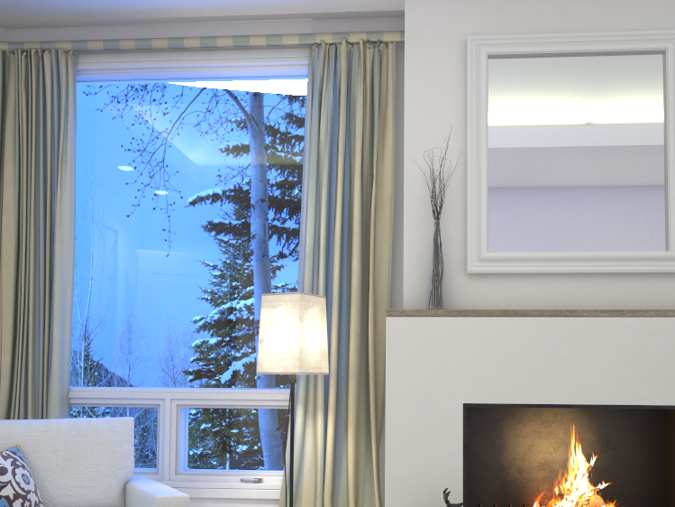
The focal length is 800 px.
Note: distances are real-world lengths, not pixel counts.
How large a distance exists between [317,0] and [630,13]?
130cm

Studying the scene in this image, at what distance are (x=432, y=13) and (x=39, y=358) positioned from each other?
2.27 metres

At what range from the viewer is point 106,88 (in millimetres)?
3924

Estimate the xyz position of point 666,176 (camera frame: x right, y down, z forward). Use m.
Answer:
(1.26, -0.29, 3.05)

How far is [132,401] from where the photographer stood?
3.60 m

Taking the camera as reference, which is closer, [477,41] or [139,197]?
[477,41]

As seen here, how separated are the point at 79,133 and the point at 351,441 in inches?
76.6

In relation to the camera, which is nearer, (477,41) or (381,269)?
(477,41)

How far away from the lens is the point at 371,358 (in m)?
3.39

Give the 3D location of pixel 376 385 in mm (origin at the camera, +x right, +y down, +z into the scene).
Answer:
(166, 567, 3396)

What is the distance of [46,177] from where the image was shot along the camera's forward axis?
379 centimetres

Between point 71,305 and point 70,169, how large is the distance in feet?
2.05

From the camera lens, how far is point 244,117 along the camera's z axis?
12.5ft

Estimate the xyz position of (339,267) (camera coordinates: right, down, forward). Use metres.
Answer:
(0.01, 0.06, 3.47)

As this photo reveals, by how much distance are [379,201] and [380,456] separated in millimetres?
1116

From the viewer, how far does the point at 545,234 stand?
3086 millimetres

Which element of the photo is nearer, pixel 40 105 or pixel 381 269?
pixel 381 269

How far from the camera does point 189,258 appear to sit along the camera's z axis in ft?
12.3

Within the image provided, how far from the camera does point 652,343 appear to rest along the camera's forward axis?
2.89 metres

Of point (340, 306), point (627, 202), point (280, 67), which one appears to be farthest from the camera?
point (280, 67)

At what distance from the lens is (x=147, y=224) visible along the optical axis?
3794mm

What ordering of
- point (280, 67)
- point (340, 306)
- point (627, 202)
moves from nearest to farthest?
point (627, 202), point (340, 306), point (280, 67)

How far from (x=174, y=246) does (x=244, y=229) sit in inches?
13.4
